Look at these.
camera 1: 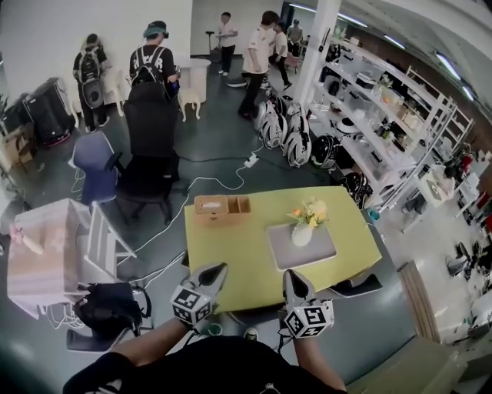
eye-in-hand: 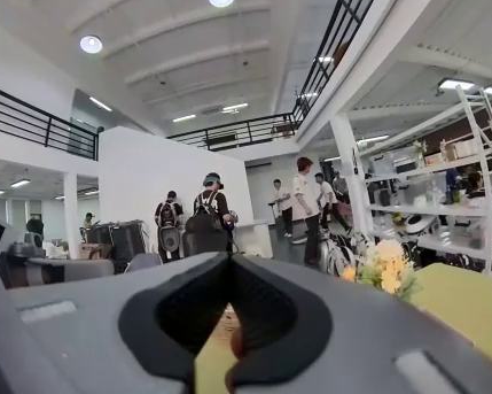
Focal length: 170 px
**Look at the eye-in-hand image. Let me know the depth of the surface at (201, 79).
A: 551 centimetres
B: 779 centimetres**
A: 551 centimetres

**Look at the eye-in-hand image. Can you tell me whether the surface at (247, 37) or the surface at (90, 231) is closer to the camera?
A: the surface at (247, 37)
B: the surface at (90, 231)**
B: the surface at (90, 231)

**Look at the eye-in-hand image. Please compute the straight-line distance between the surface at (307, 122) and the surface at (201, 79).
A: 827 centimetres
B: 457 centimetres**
B: 457 centimetres

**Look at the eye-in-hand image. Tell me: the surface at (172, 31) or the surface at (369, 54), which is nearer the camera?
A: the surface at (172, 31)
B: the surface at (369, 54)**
B: the surface at (369, 54)

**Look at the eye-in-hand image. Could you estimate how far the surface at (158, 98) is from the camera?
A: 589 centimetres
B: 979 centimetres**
A: 589 centimetres

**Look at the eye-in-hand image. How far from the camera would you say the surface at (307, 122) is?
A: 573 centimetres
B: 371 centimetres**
B: 371 centimetres

